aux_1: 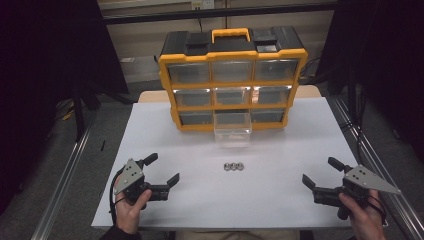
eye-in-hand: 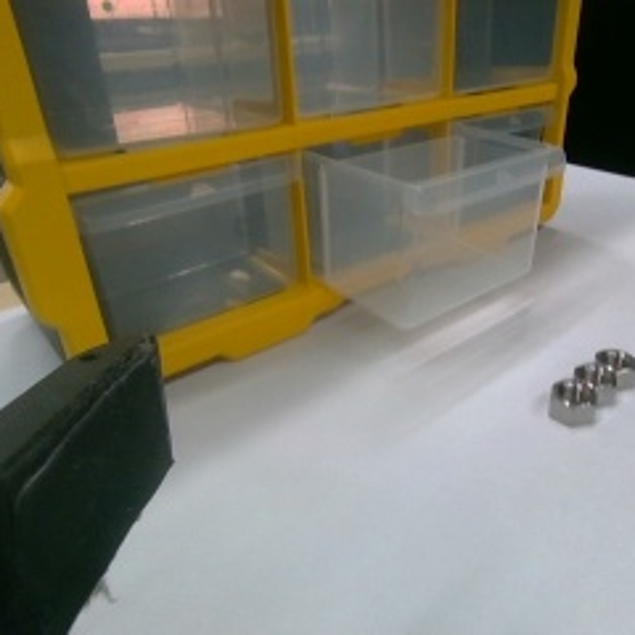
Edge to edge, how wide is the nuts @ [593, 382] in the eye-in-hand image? roughly 2.3cm
